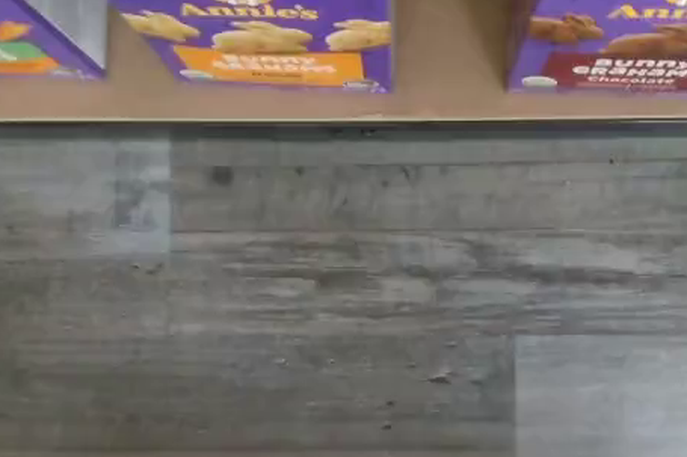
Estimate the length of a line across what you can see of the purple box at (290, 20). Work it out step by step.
Actual span ≈ 13.4 cm
Endpoints: (127, 20), (390, 20)
Span in pixels = 390 - 127 = 263 px
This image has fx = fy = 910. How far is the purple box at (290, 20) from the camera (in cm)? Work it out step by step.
Distance from the camera = focal length × actual span / span in pixels = 910 × 13.4 / 263 = 46.4 cm
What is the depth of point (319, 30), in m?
0.465
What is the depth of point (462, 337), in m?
0.643
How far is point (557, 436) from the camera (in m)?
0.638
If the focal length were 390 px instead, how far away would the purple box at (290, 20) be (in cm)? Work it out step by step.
Distance from the camera = focal length × actual span / span in pixels = 390 × 13.4 / 263 = 19.9 cm
